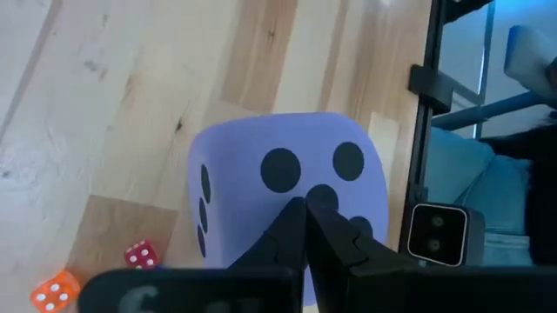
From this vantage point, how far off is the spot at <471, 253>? 7.8 inches.
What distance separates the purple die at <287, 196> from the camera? 4.3 inches.
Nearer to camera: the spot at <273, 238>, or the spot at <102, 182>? The spot at <273, 238>.
